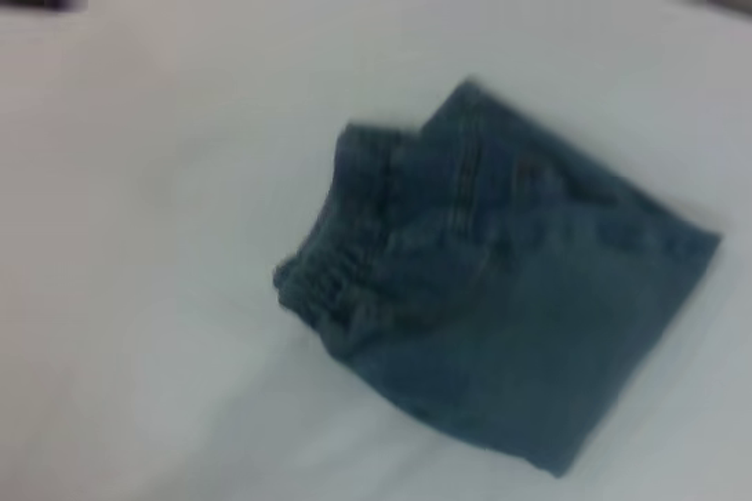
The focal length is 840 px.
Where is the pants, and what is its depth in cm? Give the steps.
Location: (511, 325)
Opposite edges: (396, 404), (562, 140)
Apparent span = √((562 − 396)² + (404 − 140)²) = 312 px
Actual span ≈ 21.2 cm
Depth = focal length × actual span ÷ apparent span = 840 × 21.2 ÷ 312 = 57.1 cm
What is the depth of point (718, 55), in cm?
56.3
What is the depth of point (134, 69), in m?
0.728
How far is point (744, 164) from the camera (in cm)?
53.8
